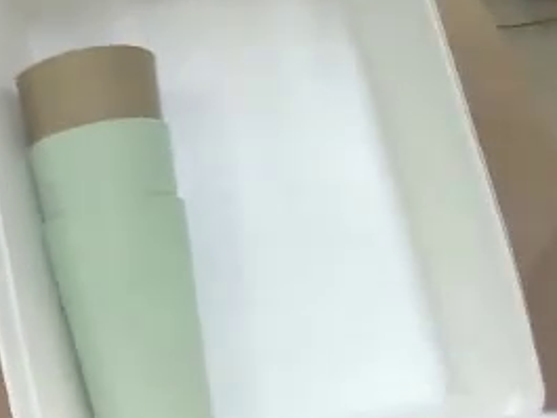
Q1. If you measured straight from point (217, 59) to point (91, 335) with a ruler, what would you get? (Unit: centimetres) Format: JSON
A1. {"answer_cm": 20.4}

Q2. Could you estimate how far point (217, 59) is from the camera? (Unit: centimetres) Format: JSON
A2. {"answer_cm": 49.6}

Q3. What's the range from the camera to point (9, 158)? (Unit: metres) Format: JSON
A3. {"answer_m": 0.388}

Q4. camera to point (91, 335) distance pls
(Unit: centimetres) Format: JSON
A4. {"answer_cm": 39.9}

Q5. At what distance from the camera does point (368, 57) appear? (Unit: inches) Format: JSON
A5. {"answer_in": 19.1}

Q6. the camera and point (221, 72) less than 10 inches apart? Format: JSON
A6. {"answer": false}

